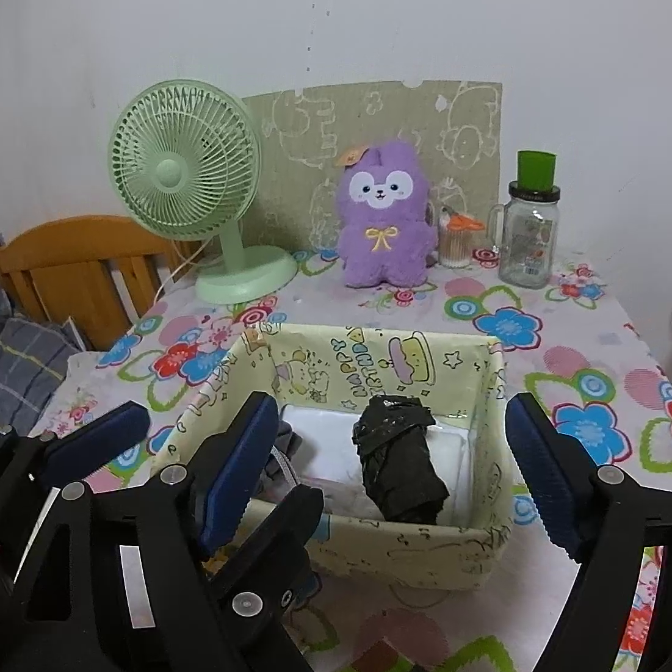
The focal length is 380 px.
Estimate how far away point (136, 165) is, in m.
0.37
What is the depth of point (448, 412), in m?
0.29
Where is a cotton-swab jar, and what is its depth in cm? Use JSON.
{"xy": [455, 243], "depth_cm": 54.9}
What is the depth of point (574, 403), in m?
0.32
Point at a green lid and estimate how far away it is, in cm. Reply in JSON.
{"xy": [536, 171], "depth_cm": 43.3}
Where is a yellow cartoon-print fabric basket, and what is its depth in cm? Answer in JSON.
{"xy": [393, 547], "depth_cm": 14.5}
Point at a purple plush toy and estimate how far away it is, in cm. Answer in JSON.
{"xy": [385, 223], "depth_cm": 50.0}
